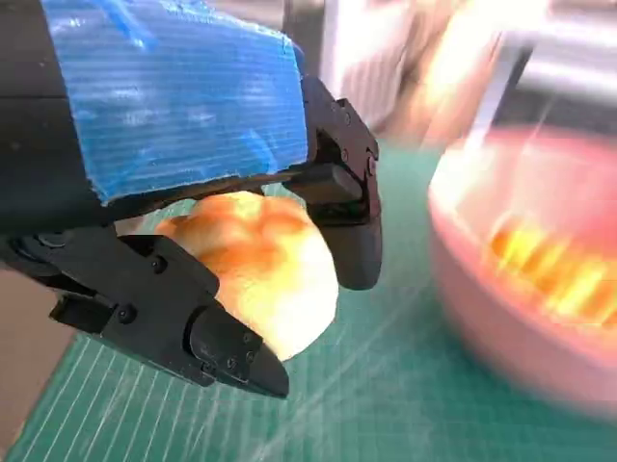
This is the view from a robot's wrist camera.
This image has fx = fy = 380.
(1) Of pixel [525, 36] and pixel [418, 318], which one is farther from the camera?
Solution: Pixel [525, 36].
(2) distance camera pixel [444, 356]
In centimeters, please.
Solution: 23.9cm.
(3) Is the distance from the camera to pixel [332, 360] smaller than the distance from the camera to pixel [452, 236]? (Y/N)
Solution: N.
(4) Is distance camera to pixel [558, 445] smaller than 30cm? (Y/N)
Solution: Y.
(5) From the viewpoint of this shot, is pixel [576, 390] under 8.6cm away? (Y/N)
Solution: N.
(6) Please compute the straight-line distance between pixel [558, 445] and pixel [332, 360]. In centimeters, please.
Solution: 12.9cm.
